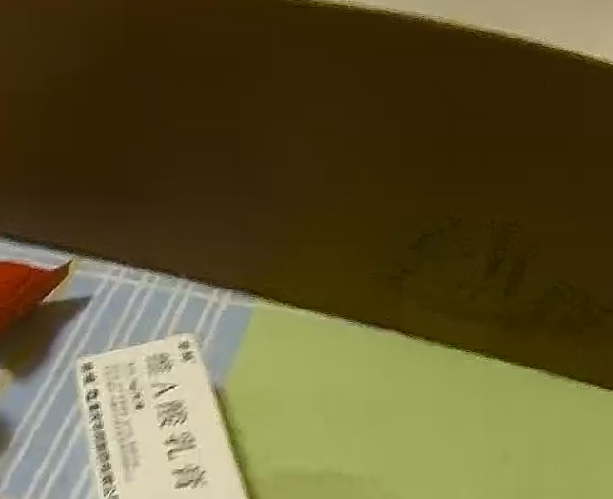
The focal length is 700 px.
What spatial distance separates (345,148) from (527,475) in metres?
0.117

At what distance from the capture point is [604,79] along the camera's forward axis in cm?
16.9

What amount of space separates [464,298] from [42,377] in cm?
14.7

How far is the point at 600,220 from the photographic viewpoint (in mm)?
197

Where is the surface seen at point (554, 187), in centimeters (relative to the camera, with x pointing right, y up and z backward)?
(7.1, 1.9, -19.5)

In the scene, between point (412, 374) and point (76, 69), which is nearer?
point (76, 69)

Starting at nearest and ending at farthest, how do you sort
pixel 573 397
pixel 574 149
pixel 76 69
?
1. pixel 574 149
2. pixel 76 69
3. pixel 573 397

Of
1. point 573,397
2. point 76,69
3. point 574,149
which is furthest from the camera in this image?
point 573,397

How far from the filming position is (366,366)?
244mm

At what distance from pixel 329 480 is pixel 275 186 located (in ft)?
0.306

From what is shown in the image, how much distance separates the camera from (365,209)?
0.730 feet

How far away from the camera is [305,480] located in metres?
0.210

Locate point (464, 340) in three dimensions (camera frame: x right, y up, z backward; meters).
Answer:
(0.056, -0.031, -0.247)

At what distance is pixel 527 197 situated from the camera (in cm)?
20.1

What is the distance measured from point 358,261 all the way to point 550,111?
0.086 m

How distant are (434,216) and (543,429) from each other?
81 millimetres

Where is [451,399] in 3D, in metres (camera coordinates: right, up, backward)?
(0.050, -0.049, -0.235)

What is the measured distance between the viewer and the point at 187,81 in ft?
0.685

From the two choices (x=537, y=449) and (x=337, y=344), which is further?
(x=337, y=344)

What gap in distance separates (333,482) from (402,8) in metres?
0.309

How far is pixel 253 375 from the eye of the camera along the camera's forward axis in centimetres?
23.9

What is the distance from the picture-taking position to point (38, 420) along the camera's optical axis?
221 mm

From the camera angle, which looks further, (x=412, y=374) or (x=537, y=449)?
(x=412, y=374)
